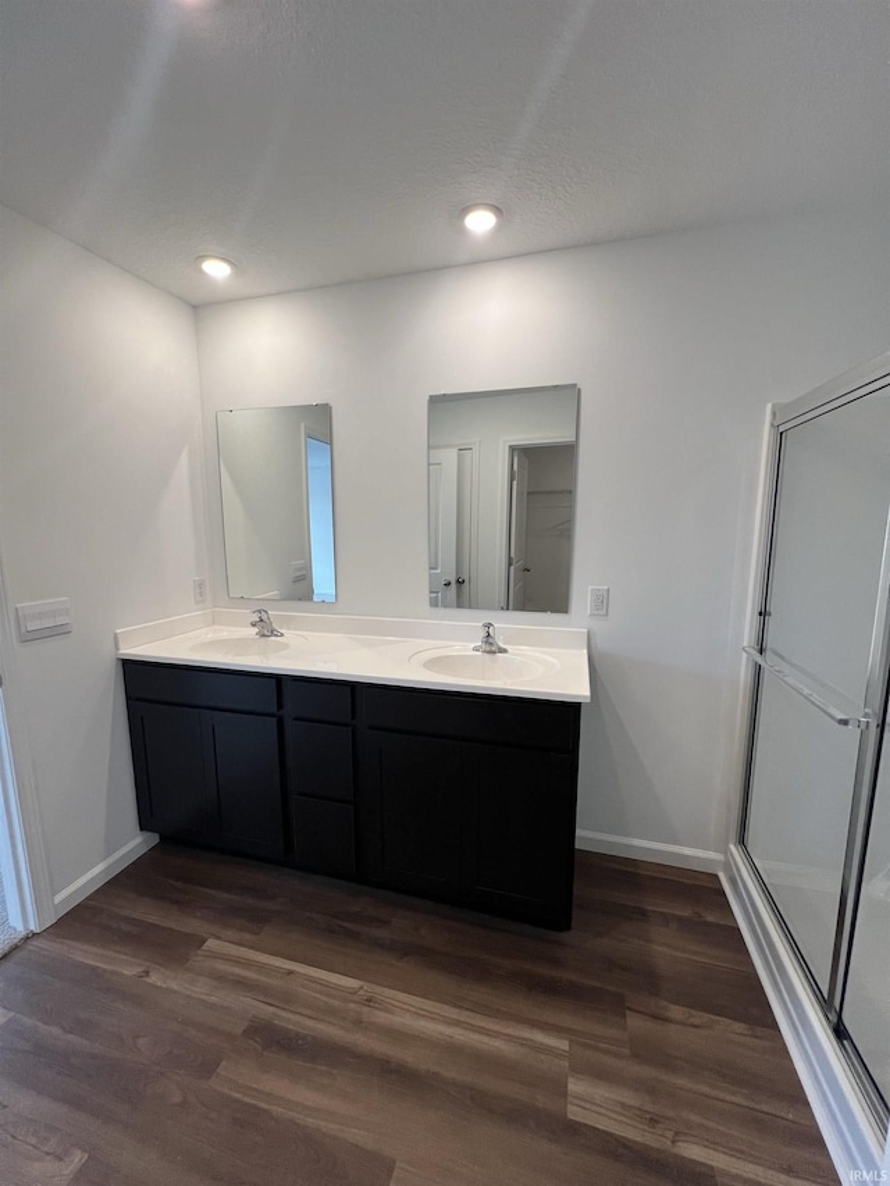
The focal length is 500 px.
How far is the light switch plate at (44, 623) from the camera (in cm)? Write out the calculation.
Endpoints: (17, 624), (71, 615)
Physical span ≈ 18.9 cm
Span in the image = √((71 - 17)² + (624 - 615)²) = 55 px
Distance = focal length × physical span / span in the image = 500 × 18.9 / 55 = 171.8 cm
